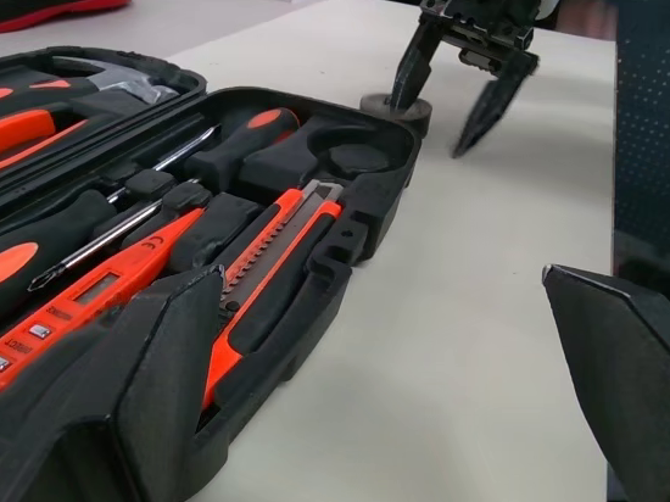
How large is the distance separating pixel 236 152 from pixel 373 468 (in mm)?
169

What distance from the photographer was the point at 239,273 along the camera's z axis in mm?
186

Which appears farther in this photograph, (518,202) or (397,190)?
(518,202)

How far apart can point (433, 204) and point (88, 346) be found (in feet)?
0.602

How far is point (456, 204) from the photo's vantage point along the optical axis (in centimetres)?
26.7

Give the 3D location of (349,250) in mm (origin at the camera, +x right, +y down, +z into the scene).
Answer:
(5, 0, 187)

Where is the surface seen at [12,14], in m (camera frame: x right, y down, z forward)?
(-0.299, -0.220, 0.450)

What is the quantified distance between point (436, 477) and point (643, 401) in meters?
0.088

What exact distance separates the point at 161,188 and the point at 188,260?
0.052 meters

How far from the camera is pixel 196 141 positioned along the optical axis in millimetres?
265

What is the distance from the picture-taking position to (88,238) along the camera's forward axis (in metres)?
0.199

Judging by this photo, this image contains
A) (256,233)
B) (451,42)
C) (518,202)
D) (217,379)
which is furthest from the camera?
(451,42)

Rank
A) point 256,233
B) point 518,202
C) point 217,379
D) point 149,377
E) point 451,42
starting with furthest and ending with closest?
point 451,42 > point 518,202 > point 256,233 > point 217,379 > point 149,377

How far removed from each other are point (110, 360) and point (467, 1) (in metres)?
0.308

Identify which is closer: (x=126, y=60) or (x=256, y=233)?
(x=256, y=233)

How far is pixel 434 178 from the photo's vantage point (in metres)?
0.287

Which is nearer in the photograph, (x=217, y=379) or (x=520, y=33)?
(x=217, y=379)

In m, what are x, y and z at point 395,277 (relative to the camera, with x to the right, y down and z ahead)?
(0.027, 0.012, 0.216)

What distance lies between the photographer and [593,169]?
31.1cm

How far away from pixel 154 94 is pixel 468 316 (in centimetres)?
23.2

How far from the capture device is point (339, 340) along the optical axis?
0.185 meters

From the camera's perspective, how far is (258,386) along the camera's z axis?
0.142m

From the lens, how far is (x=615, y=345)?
0.249 ft
